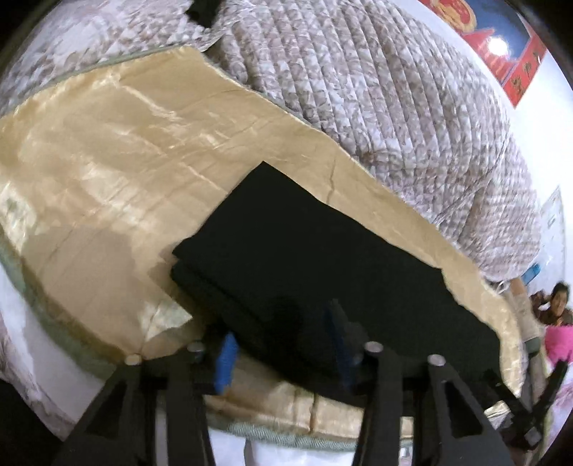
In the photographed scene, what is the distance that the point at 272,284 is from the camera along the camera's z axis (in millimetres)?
141

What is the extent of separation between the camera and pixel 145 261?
0.348 feet

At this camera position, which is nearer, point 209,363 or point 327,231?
point 209,363

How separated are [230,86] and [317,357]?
0.445 meters

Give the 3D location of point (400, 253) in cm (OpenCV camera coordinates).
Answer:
(15.2, 1.1, 25.8)

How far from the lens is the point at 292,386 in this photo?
10.6cm

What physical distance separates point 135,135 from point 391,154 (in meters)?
0.489

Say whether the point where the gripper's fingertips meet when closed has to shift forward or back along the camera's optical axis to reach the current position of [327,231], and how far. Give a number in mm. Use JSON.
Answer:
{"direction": "forward", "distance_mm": 76}

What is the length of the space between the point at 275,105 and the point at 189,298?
1.383 feet

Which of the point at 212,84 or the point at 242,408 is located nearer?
the point at 242,408

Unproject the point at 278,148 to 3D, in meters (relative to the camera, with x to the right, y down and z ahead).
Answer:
(-0.007, -0.135, 0.288)

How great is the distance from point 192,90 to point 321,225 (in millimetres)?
283

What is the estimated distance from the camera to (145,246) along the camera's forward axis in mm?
111

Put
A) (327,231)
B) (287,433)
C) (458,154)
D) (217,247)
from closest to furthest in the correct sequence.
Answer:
(287,433)
(217,247)
(327,231)
(458,154)

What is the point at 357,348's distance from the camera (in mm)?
76

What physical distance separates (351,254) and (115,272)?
0.190 meters

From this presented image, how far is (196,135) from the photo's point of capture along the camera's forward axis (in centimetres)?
20.5

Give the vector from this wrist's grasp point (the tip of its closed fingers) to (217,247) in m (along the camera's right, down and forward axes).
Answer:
(-0.042, -0.033, 0.006)

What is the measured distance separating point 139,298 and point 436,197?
65.6 cm

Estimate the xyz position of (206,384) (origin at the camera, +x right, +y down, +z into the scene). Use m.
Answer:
(-0.026, 0.048, 0.062)

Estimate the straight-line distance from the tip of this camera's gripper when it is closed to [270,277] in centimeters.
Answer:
2.1

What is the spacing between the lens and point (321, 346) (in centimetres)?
12.5

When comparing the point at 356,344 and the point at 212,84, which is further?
the point at 212,84

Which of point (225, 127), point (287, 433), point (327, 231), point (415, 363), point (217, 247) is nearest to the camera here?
point (415, 363)

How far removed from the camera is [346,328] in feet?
0.297

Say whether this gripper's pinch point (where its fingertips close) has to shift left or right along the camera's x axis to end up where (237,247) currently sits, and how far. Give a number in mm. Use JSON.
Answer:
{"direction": "left", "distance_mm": 30}

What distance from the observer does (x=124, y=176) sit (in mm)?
124
